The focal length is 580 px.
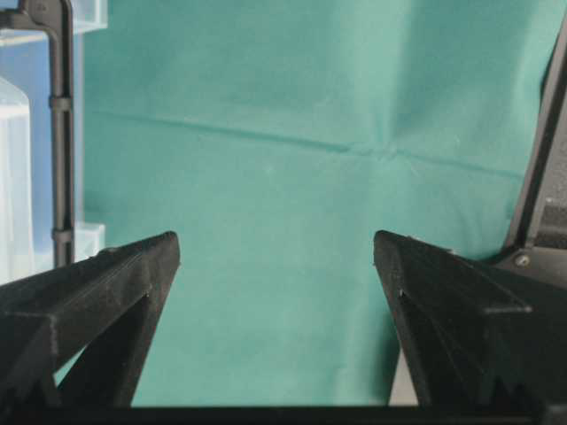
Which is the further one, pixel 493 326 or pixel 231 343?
pixel 231 343

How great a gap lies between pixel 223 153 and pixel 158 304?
21.5 cm

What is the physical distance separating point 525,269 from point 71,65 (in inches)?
11.23

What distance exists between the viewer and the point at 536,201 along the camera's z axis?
36.0cm

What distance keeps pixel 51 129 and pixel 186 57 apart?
0.381 ft

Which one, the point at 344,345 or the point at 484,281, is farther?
the point at 344,345

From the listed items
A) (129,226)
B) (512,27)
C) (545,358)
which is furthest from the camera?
(129,226)

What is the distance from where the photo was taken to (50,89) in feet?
0.776

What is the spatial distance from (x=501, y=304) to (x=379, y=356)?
12.38 inches

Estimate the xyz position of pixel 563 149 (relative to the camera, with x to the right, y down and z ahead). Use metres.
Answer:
(0.172, -0.043, 0.350)

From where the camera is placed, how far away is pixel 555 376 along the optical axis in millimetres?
77

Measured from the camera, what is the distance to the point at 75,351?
0.101 metres

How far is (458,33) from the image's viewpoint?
0.329 m

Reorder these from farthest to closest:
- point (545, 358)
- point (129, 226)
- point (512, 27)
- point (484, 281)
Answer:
point (129, 226), point (512, 27), point (484, 281), point (545, 358)

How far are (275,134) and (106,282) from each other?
0.805 ft

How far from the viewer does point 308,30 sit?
1.078 ft

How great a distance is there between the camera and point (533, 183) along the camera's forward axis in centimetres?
35.6

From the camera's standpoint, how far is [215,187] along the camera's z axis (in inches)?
14.13

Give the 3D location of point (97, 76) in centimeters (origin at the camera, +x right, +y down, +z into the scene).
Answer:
(-10.7, -8.4, 33.7)

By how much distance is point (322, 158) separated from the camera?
1.158 ft

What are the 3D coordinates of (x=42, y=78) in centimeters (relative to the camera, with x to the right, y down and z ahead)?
(-9.5, -5.7, 23.0)

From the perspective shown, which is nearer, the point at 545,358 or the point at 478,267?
the point at 545,358

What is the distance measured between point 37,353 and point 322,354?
1.064ft
